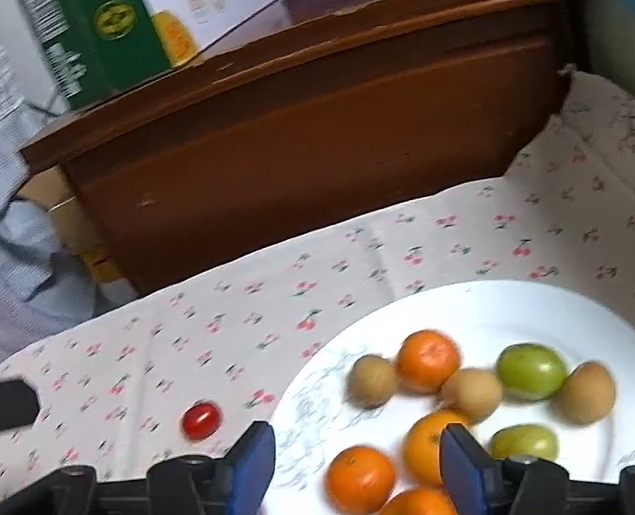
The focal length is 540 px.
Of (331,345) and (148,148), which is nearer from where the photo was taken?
(331,345)

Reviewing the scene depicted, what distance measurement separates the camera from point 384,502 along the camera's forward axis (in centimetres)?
22.5

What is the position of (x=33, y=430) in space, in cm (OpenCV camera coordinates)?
(-23.1, 13.4, 37.8)

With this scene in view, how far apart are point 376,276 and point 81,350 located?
0.264 metres

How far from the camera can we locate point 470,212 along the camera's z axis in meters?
0.397

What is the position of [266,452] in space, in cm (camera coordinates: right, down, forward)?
(-1.2, 4.5, 11.9)

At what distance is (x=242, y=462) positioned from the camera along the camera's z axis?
0.331 ft

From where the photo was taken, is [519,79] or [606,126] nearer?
[606,126]

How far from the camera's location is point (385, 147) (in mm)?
432

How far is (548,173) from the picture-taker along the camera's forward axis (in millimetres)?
383

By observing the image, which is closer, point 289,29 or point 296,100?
point 289,29

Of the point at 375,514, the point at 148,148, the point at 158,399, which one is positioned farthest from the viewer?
the point at 148,148

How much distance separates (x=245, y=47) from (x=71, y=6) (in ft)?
0.491

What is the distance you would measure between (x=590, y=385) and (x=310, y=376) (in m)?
0.156

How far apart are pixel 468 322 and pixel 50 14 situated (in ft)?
1.289

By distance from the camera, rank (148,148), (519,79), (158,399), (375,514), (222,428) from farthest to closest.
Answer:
(148,148) > (519,79) > (158,399) > (222,428) > (375,514)

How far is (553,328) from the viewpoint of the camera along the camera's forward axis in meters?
0.274

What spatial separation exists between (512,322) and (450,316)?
3.8 centimetres

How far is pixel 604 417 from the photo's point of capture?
22.1 centimetres

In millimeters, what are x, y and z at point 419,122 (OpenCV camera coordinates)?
(79, -108, 415)

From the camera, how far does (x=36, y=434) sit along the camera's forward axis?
372 mm

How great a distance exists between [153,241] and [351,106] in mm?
227

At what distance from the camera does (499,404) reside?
0.253 m
